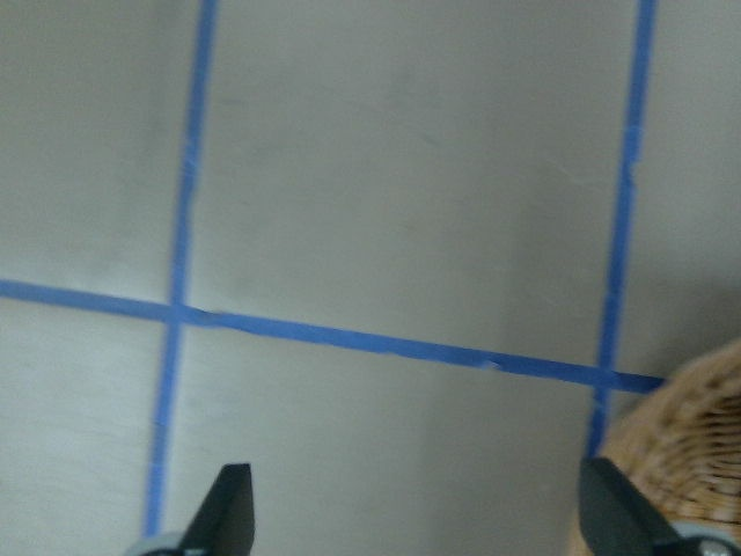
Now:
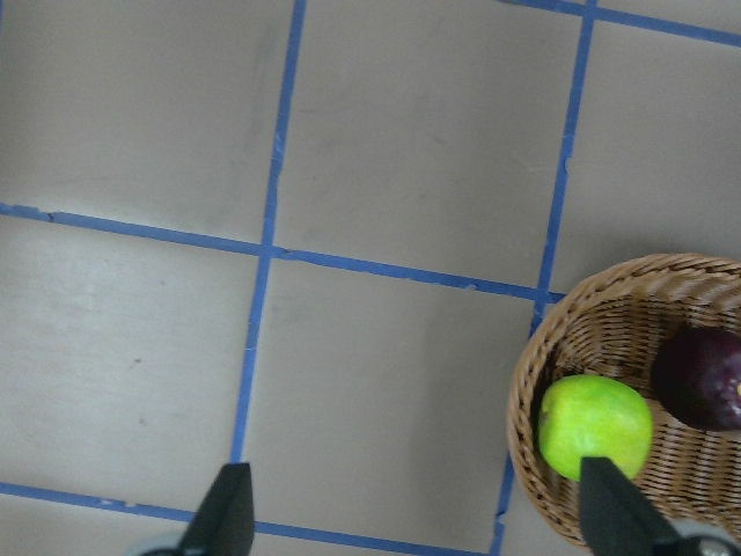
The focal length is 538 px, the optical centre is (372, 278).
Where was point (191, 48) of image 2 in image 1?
[62, 17]
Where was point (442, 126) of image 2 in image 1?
[439, 119]
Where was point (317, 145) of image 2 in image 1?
[249, 153]
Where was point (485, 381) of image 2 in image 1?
[517, 512]
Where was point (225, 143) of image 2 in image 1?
[112, 154]
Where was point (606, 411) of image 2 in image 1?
out of view
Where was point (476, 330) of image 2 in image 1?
[500, 432]
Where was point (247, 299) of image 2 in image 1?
[148, 388]
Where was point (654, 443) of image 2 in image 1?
out of view
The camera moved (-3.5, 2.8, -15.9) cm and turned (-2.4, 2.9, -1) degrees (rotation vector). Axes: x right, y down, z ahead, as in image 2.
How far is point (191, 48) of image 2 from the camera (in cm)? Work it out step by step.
Same point in image 1: (62, 17)
Lens distortion: small
With the camera's turn undone = (62, 17) rotated by (2.4, -2.9, 1) degrees = (22, -26)
Parallax in x = 22 - 191 = -169 px
Pixels from centre = 22 - 372 = -350 px
Depth = (focal length * move right - pixels from centre * move ahead) / parallax = (538 * (-3.5) - (-350) * (-15.9)) / (-169) = (-1883 - 5565) / (-169) = -7448 / (-169) = 44.1 cm
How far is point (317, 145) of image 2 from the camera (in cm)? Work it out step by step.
Same point in image 1: (249, 153)
Lens distortion: small
With the camera's turn undone = (249, 153) rotated by (2.4, -2.9, 1) degrees = (221, 125)
Parallax in x = 221 - 317 = -96 px
Pixels from centre = 221 - 372 = -151 px
Depth = (focal length * move right - pixels from centre * move ahead) / parallax = (538 * (-3.5) - (-151) * (-15.9)) / (-96) = (-1883 - 2400.9) / (-96) = -4283.9 / (-96) = 44.6 cm
